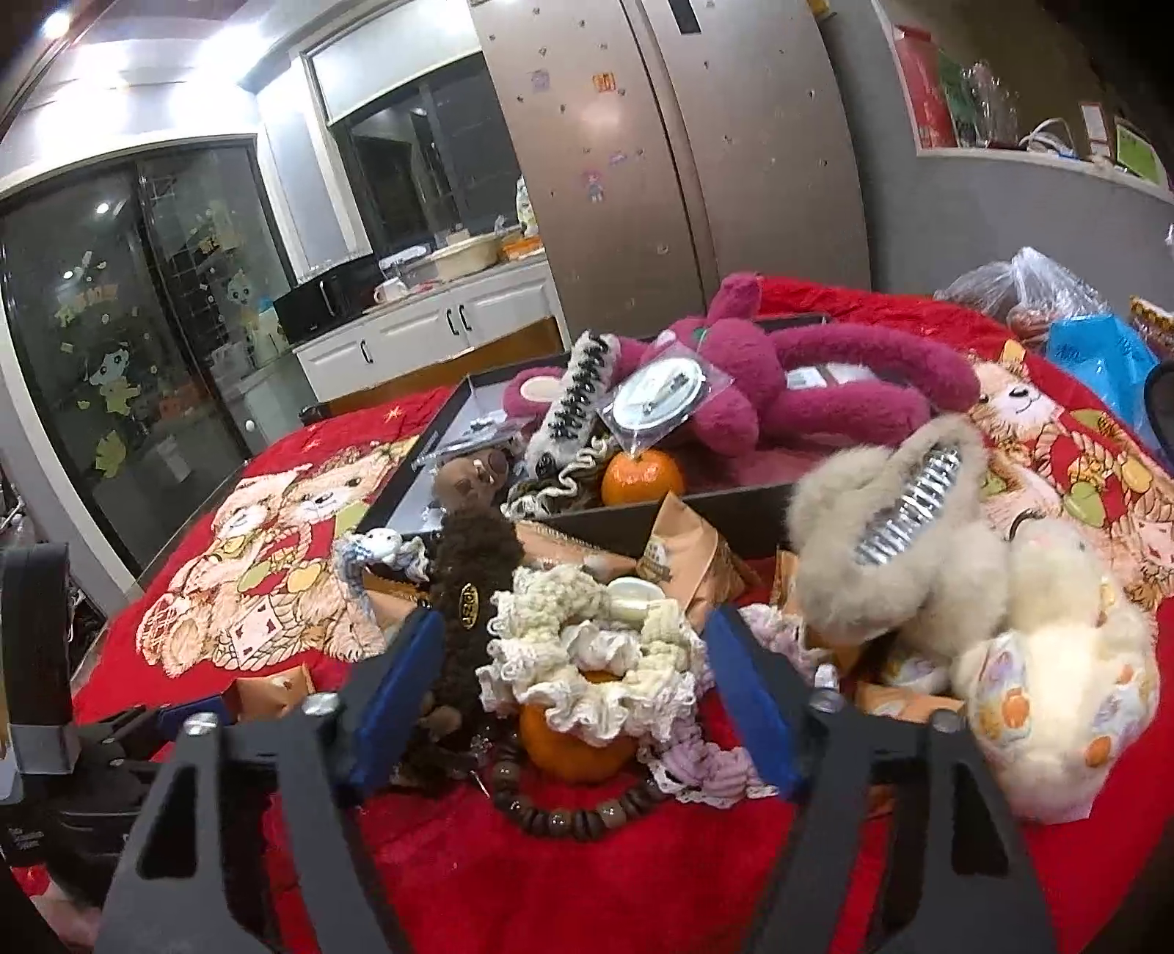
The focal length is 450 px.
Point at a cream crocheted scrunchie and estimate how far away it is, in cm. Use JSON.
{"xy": [594, 646], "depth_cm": 12.5}
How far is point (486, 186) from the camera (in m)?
1.686
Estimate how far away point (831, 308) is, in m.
0.376
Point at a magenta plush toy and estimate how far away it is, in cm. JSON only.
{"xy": [793, 396], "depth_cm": 21.7}
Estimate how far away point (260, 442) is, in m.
1.689
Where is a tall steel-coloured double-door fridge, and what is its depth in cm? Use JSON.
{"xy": [682, 153], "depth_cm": 87.4}
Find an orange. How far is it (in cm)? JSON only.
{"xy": [642, 475], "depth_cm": 20.1}
